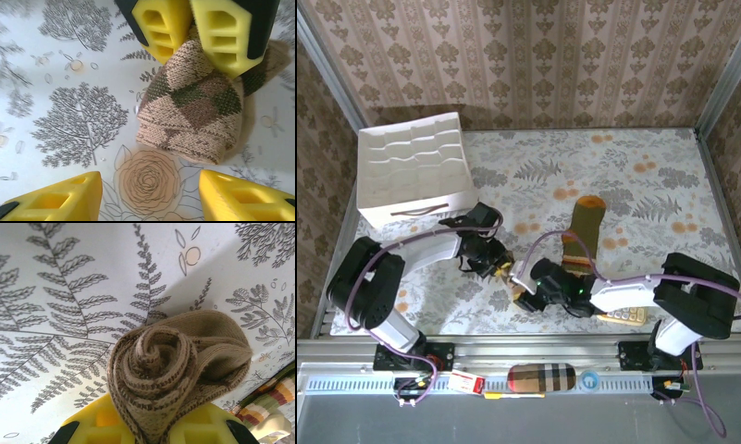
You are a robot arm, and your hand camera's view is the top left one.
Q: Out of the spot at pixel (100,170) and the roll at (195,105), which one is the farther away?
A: the spot at pixel (100,170)
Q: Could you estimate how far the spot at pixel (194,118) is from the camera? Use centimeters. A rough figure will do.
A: around 9 cm
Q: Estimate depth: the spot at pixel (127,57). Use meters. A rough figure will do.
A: around 0.15 m
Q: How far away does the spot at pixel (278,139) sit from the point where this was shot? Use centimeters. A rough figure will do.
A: around 13 cm
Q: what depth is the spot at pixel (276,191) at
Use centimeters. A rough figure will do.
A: around 7 cm
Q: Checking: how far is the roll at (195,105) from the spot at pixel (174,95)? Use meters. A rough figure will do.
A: around 0.01 m
